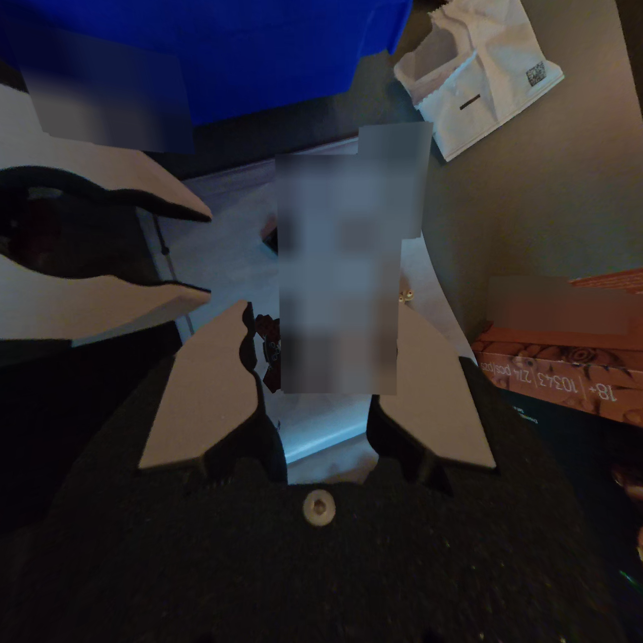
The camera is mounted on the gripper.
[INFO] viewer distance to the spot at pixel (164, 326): 0.169m
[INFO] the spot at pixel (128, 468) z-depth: 0.059m
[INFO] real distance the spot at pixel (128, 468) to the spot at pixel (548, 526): 0.085m
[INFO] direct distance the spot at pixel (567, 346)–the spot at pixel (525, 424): 0.092m
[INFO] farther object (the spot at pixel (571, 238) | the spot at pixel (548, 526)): the spot at pixel (571, 238)
